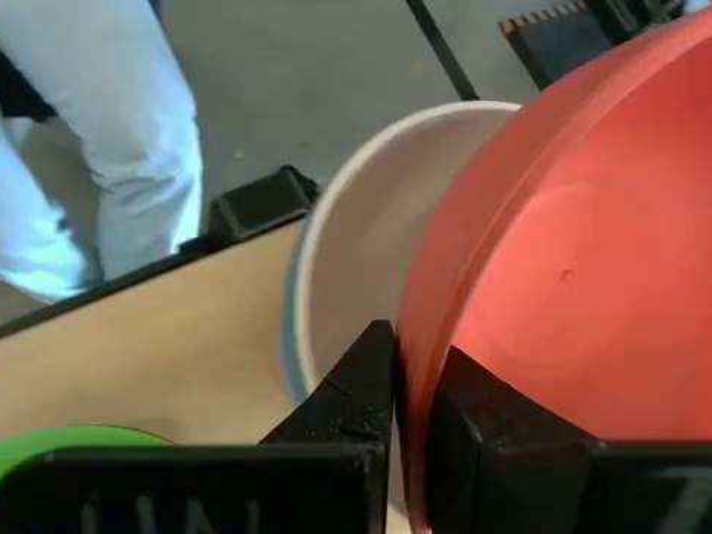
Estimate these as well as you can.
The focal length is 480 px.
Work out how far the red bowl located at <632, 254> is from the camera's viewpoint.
13.4 cm
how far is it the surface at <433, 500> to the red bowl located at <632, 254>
9.4 cm
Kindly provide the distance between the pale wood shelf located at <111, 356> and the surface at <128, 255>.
62.1 cm
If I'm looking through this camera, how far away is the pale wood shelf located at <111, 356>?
19.8 cm
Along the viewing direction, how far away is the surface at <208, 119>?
108.1 cm
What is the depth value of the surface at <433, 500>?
8.1 cm
